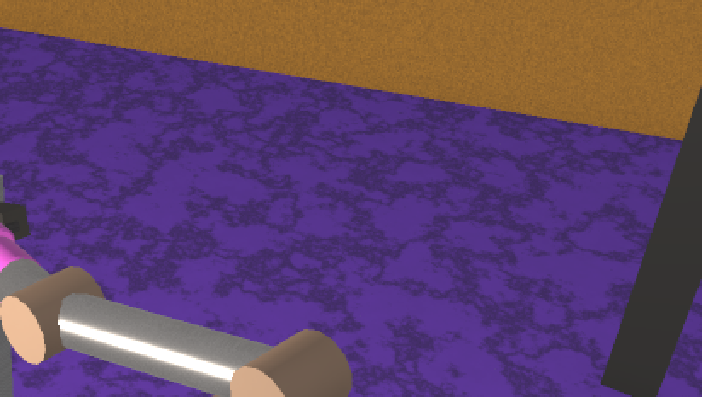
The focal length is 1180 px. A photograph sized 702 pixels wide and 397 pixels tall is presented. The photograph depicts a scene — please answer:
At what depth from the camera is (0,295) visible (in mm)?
1026

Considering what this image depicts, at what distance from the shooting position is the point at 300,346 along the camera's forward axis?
0.891m

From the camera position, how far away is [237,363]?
0.894 m

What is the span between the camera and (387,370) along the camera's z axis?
2.511m

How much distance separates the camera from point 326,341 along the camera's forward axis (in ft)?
2.954

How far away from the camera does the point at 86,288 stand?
0.994 m

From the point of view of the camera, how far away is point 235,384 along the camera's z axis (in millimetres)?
886
